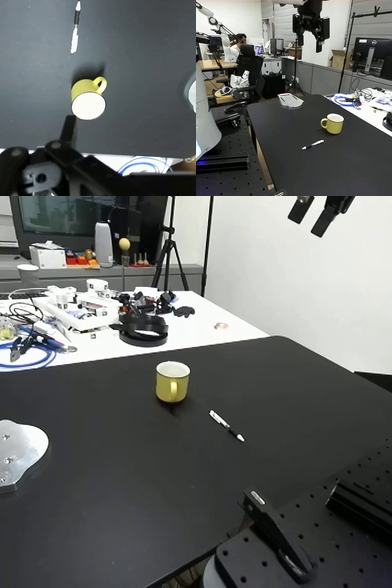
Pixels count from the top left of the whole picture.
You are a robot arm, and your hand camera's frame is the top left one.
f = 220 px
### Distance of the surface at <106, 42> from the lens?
611 mm

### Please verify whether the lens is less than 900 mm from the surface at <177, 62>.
yes

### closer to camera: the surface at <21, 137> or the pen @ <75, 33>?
the pen @ <75, 33>

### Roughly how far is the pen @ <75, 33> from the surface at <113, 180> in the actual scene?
541 mm

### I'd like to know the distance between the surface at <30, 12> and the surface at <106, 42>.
208 mm

